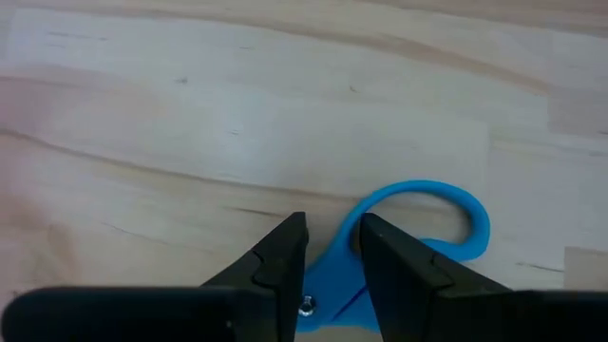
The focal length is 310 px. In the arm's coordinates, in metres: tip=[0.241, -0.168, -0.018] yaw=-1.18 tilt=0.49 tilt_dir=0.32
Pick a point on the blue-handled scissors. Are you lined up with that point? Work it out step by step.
Blue-handled scissors: pixel (334, 288)
Where the gripper would land: (334, 224)
Gap right in the image ≈ -0.001 m
Gap up in the image ≈ -0.019 m
Image right, in the arm's axes = (cos(yaw), sin(yaw)) = (cos(-1.18), sin(-1.18)) = (0.381, -0.925)
Image up, in the arm's axes = (-sin(yaw), cos(yaw)) = (0.925, 0.381)
Move = gap right × image right + gap up × image up = -0.001 × (0.381, -0.925) + (-0.019) × (0.925, 0.381) = (-0.018, -0.006) m
Target = tip + move = (0.241, -0.168) + (-0.018, -0.006) = (0.223, -0.174) m
Length of the move = √((-0.018)² + (-0.006)²) = 0.019 m
Lined up (within 0.02 m)? 0.019 < 0.02, so yes
